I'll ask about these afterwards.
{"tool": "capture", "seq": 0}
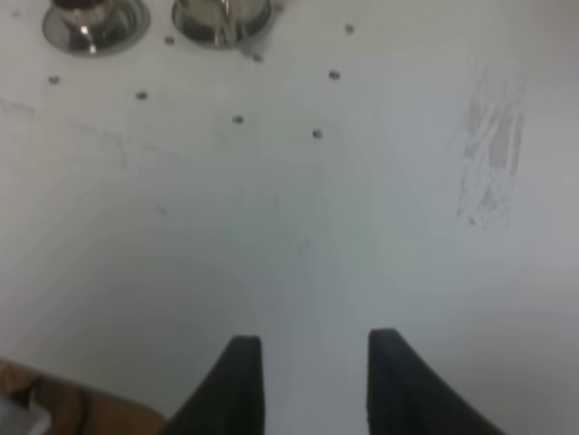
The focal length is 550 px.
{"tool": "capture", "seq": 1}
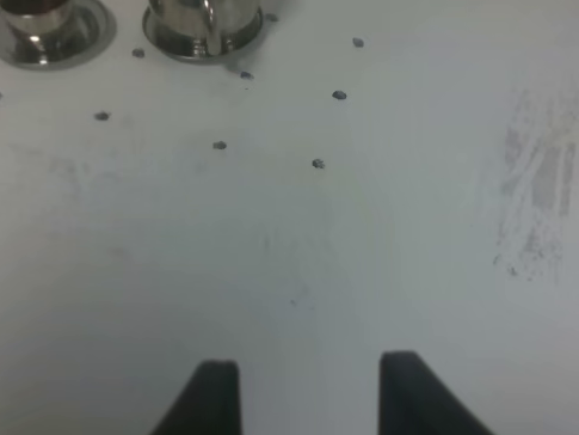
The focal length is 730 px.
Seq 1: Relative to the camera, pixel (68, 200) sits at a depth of 46.5 centimeters.
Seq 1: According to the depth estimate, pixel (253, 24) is 56.9 centimeters from the camera.
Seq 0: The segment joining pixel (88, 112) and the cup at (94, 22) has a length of 8.9 centimeters.
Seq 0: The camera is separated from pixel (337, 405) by 33.7 centimeters.
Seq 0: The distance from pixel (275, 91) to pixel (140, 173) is 13.6 centimeters.
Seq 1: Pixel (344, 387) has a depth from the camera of 39.3 centimeters.
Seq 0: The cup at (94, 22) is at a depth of 49.3 centimeters.
